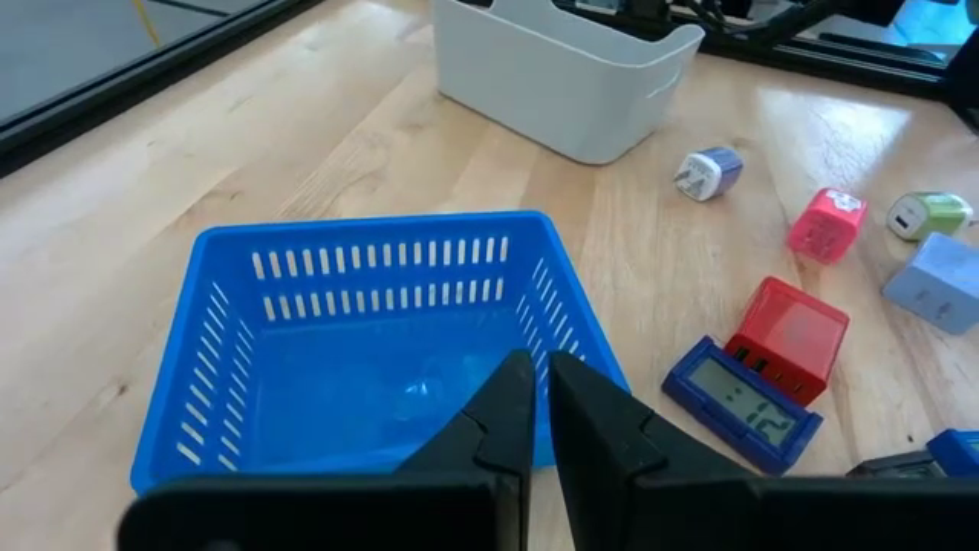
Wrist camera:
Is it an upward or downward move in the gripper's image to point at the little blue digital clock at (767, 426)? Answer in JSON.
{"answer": "down"}
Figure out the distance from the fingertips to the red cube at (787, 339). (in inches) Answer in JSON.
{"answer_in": 7.5}
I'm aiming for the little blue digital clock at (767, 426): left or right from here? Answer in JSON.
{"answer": "right"}
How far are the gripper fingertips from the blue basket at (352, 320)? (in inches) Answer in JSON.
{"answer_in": 6.4}
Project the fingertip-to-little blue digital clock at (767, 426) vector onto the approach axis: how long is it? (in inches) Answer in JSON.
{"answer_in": 3.6}
